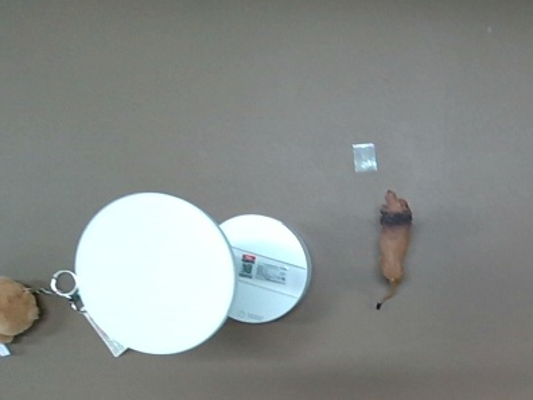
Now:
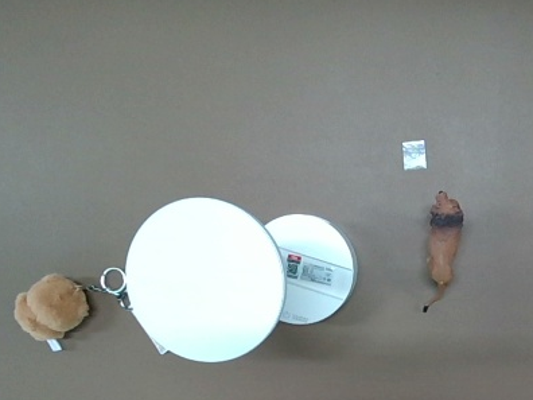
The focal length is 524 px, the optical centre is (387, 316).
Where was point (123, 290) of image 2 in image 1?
[75, 292]
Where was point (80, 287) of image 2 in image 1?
[29, 290]
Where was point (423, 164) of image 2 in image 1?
[373, 167]
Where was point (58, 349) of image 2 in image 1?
[6, 354]
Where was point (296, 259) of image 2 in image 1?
[251, 259]
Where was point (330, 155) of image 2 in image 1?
[282, 157]
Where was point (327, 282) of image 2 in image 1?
[282, 281]
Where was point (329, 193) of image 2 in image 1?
[282, 194]
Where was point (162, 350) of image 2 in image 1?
[117, 352]
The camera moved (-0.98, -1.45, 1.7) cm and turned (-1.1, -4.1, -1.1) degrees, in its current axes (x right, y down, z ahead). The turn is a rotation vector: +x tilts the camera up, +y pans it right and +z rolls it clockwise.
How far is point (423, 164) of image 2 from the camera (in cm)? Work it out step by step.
Match in image 1: (373, 167)
Lens distortion: small
Without the rotation = (373, 167) rotated by (1.1, 4.1, 1.1) degrees = (414, 156)
Parallax in x = 414 - 423 = -9 px, too small to triangulate
Estimated depth ≈ 56.3 cm
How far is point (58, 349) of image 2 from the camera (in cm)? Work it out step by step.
Match in image 1: (6, 354)
Lens distortion: too large to triangulate
Estimated depth ≈ 61.4 cm
